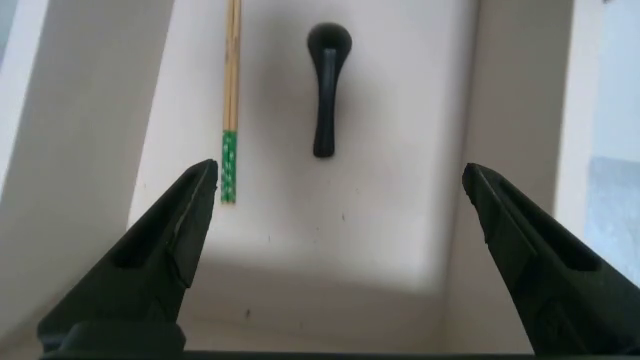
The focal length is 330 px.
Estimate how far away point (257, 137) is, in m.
0.34
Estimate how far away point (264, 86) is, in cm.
34.7
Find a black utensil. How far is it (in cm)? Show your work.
Pixel: (330, 38)
Opposite edges: (329, 23), (329, 156)
Apparent size = 156 - 23 = 133 px
Actual size: about 13.7 cm
Distance from the camera = focal length * actual size / apparent size = 330 * 13.7 / 133 = 34.0 cm
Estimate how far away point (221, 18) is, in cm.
35.2
